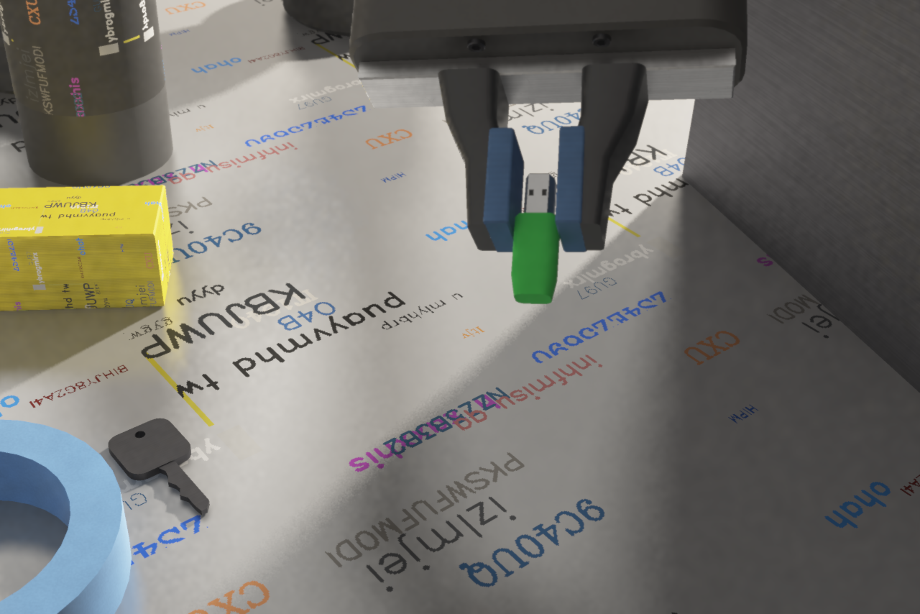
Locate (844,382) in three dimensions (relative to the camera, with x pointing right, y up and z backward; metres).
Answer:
(0.162, -0.032, -0.488)

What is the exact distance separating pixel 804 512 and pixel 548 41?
211 millimetres

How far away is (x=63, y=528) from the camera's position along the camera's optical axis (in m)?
0.405

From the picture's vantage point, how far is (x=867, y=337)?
1.672 ft

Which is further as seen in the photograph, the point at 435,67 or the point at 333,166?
the point at 333,166

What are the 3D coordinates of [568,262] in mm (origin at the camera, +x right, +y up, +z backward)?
(52, 21, -556)

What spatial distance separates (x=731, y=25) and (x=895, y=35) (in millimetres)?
191

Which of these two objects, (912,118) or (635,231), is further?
(635,231)

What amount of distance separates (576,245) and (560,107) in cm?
39.6

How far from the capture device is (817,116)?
51.3 cm

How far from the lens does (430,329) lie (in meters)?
0.508

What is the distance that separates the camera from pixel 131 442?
1.433 ft

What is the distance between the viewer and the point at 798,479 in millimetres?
439

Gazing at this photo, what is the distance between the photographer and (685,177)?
0.627m

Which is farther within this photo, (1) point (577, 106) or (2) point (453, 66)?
(1) point (577, 106)

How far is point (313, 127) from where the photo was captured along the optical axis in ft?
2.171

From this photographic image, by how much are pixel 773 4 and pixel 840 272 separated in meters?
0.126
